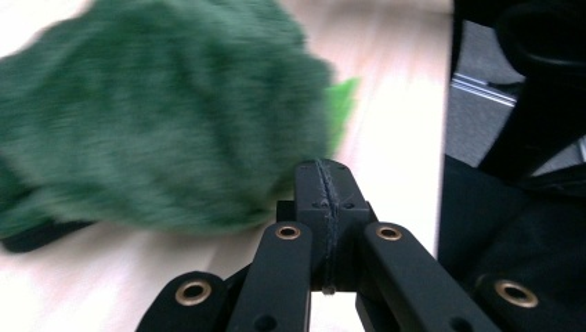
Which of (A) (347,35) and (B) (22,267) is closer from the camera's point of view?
(B) (22,267)

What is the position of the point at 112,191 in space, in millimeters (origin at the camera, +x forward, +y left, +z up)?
(99, 60, -8)

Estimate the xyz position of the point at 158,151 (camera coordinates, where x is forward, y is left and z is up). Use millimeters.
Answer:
(115, 52, 6)

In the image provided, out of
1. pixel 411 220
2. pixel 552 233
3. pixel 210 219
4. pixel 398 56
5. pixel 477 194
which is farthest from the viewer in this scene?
pixel 477 194

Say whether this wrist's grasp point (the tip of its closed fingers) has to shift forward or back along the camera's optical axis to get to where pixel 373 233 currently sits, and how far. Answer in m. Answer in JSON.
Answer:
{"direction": "back", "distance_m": 0.042}

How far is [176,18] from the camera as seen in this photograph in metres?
0.118

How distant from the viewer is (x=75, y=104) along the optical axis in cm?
11.2

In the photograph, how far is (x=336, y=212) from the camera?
79 mm

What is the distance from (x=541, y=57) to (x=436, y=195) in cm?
17.1

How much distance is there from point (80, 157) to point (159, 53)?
0.158 ft

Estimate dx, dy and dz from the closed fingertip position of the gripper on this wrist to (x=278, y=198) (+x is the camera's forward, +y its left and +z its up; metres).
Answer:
(0.006, 0.015, -0.005)

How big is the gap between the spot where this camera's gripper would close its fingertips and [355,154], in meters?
0.078

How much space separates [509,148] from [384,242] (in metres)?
0.389

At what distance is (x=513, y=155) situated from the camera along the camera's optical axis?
1.210 ft

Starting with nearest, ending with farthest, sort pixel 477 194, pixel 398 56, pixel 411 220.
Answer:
pixel 411 220 < pixel 398 56 < pixel 477 194

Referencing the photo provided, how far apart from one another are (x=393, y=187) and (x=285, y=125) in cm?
9.8

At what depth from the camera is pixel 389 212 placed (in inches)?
6.59

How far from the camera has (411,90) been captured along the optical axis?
0.220 m

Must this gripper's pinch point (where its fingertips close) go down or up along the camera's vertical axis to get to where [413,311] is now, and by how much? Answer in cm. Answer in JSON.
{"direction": "down", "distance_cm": 1.7}

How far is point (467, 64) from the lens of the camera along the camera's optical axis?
4.181 feet

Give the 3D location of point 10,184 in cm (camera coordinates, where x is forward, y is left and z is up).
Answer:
(10.2, 9.6, -0.6)

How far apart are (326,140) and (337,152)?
0.226 ft

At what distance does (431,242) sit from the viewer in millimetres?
161

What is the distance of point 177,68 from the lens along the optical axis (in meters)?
0.117

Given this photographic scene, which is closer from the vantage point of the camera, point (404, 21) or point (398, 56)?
point (398, 56)

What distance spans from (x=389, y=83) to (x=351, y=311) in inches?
6.22

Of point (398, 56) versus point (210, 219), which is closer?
point (210, 219)
